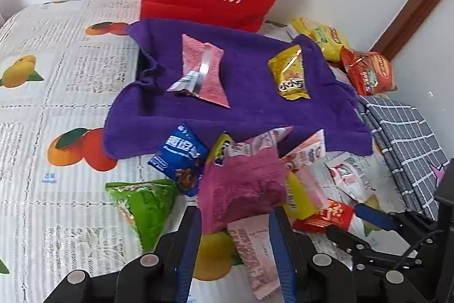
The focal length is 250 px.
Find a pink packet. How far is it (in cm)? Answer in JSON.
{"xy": [203, 69], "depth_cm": 27.4}
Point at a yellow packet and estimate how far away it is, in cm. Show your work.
Position in the image: (289, 72)
Edge pixels: (272, 77), (304, 71)
Size in pixels = sqrt((304 - 272)**2 + (77 - 71)**2) = 33 px
Actual size ~ 4.9 cm
Depth = focal length * actual size / size in pixels = 250 * 4.9 / 33 = 37.1 cm
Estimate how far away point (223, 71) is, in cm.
35.3
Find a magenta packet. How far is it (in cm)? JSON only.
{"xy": [243, 184], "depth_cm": 21.3}
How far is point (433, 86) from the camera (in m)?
0.518
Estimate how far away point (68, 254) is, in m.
0.164
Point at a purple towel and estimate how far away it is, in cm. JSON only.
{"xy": [246, 96], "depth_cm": 33.9}
